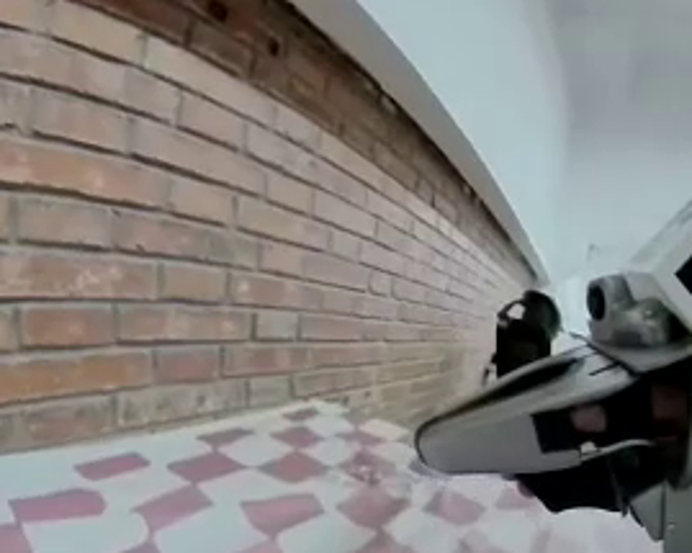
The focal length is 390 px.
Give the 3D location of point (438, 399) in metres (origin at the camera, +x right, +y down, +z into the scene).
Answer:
(0.379, 0.478, 1.487)

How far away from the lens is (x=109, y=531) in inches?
9.40

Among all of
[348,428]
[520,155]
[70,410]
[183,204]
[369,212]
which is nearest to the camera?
[70,410]

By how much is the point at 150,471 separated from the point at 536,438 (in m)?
0.404

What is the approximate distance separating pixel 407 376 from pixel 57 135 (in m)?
1.077

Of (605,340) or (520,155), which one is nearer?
(605,340)

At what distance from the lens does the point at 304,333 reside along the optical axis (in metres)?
0.757

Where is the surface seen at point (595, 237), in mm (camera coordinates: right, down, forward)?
(2097, -424, 3162)

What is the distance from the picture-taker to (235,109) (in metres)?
0.589

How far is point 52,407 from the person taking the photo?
36.4 centimetres

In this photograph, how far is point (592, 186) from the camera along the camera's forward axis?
3117mm

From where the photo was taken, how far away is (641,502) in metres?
0.136

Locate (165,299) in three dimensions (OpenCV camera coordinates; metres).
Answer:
(-0.243, 0.022, 0.501)

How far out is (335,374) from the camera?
0.860 metres

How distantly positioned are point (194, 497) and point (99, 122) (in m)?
0.442

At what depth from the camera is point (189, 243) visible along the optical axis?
1.749ft

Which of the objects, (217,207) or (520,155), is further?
(520,155)

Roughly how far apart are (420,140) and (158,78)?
0.774 metres

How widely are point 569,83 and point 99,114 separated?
346.1cm

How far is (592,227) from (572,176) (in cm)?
45.4

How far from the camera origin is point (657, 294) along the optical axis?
0.486ft

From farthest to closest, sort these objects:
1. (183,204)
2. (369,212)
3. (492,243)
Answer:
(492,243) > (369,212) > (183,204)

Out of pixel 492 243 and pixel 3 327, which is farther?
pixel 492 243
